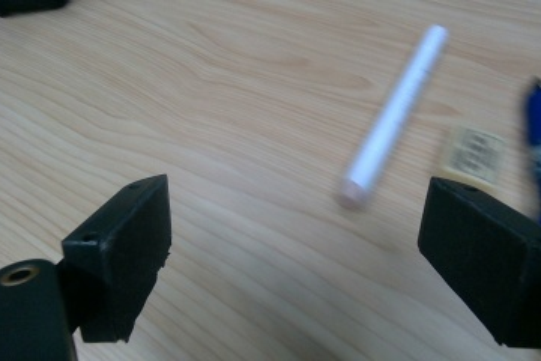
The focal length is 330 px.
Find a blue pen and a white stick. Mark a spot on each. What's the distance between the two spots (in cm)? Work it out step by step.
Blue pen: at (540, 127), depth ≈ 16.4 cm
White stick: at (365, 169), depth ≈ 14.7 cm
Offset in the image plane ≈ 9.7 cm
Depth offset = 16.4 - 14.7 = 1.7 cm
Total distance = sqrt(offset in the image plane^2 + depth offset^2) = sqrt(9.7^2 + 1.7^2) = 9.8 cm
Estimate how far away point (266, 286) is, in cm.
13.1
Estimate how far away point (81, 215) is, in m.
0.152
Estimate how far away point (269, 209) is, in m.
0.150
